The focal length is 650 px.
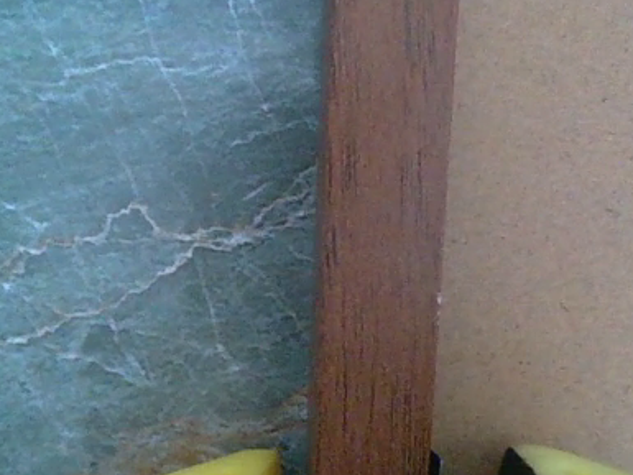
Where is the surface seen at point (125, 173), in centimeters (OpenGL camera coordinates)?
(-2.5, 0.9, -9.0)

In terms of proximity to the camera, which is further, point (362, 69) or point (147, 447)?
point (147, 447)

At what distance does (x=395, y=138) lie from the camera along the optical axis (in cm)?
7.6

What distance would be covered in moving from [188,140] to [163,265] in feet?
0.06

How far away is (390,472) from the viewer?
0.08 meters

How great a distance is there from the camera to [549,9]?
0.08 m

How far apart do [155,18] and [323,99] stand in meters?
0.03

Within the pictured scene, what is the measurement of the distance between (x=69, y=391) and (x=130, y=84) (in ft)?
0.14

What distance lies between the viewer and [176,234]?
91 millimetres

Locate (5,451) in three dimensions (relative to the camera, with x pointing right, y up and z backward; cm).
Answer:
(-4.3, -3.0, -9.4)

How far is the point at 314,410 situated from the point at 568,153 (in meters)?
0.05

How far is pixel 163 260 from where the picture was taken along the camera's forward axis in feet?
0.30

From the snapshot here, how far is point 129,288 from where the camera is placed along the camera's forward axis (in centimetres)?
9.2

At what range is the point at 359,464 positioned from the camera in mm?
80

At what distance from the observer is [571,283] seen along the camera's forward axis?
8.8 centimetres

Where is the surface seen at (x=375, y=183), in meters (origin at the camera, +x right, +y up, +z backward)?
(0.007, 0.006, -0.076)

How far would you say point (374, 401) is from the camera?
0.259 feet

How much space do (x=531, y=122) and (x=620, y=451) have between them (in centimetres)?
5.0
